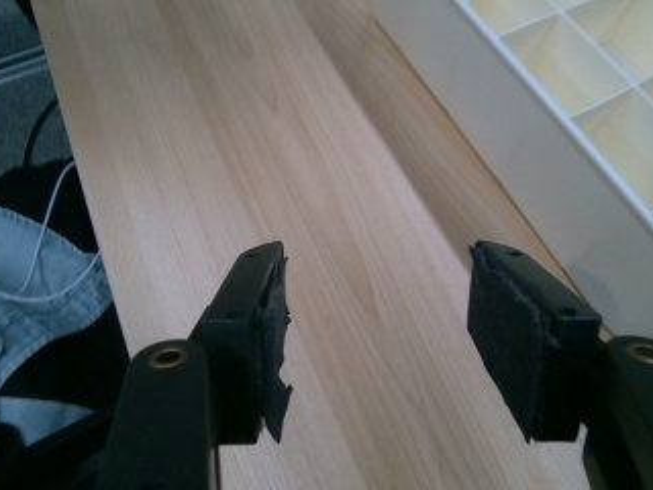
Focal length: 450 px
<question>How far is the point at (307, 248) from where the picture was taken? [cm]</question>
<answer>24.1</answer>
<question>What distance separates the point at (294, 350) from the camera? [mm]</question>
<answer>220</answer>
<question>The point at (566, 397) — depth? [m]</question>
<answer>0.070</answer>
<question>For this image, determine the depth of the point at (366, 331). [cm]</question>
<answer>22.1</answer>
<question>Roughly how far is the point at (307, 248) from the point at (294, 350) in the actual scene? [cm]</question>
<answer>5.5</answer>
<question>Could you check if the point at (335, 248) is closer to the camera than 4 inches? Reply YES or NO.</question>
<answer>NO</answer>
